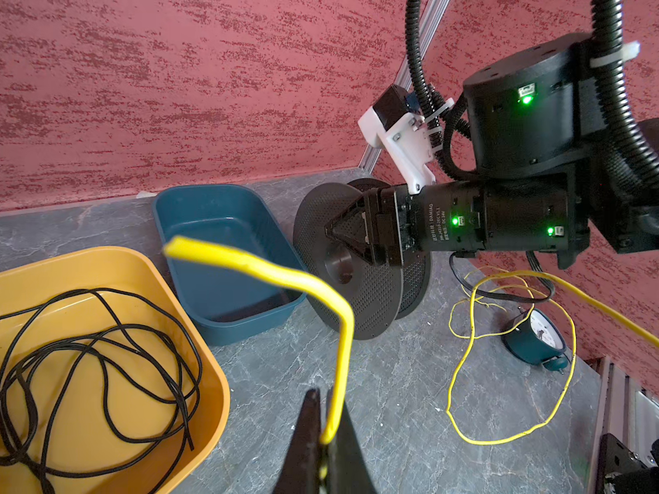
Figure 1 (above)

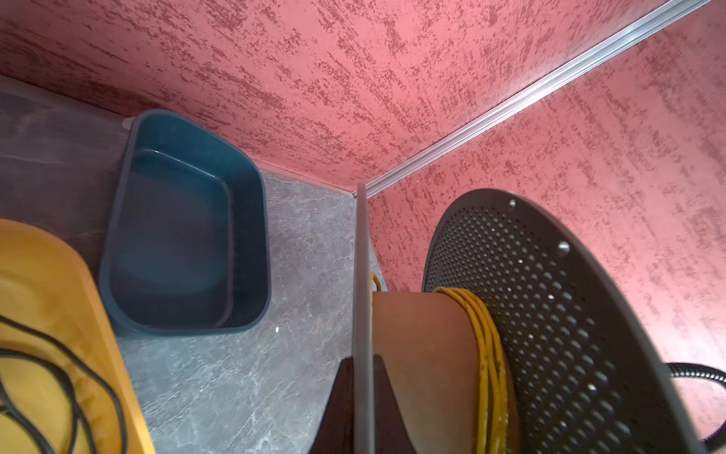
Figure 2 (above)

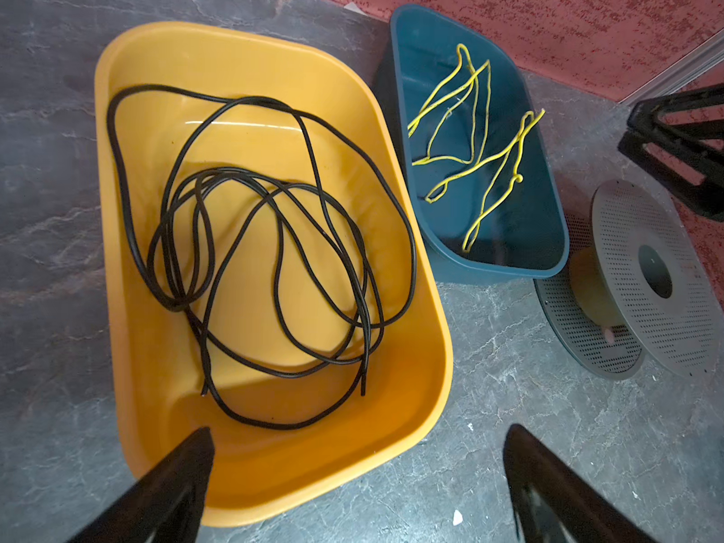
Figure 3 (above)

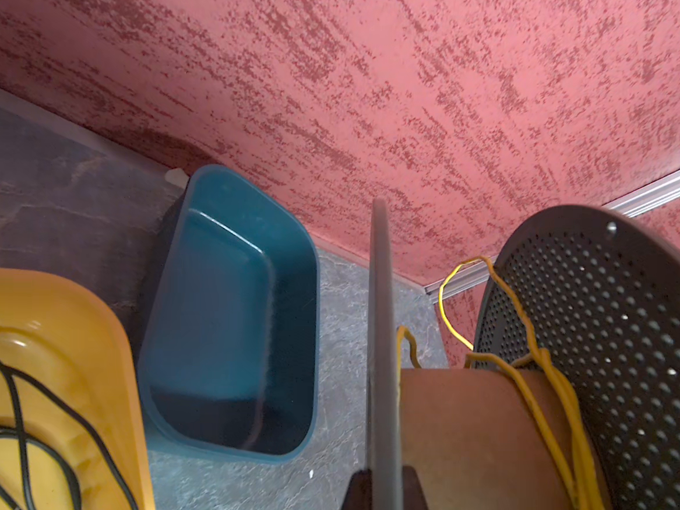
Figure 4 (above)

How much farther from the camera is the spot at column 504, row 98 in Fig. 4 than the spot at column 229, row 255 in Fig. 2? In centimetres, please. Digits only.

6.3

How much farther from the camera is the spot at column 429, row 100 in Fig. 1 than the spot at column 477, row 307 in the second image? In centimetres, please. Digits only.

10.8

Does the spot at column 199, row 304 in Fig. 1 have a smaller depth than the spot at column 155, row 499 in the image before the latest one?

no

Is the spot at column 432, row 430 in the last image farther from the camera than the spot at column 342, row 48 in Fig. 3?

no

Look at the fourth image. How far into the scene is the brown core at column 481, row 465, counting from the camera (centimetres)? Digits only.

9.9

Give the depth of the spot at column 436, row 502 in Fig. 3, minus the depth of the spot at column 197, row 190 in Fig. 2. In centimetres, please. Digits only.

-14.4

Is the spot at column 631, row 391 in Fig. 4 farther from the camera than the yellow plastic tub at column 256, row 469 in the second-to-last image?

no

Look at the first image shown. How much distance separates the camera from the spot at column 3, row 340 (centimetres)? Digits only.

26.3

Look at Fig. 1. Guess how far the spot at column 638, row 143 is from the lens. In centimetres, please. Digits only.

15.1

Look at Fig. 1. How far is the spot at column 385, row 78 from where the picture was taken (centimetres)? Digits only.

72.5

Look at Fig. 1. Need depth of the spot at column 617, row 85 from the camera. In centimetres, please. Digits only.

14.7

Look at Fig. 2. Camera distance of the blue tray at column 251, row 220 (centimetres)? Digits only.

37.9

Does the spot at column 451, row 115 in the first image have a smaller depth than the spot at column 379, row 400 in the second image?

no

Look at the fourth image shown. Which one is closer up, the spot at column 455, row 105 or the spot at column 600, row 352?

spot at column 600, row 352

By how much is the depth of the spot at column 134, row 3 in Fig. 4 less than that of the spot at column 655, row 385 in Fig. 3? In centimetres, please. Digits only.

6.6

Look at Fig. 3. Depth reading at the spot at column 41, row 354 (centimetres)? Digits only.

15.8

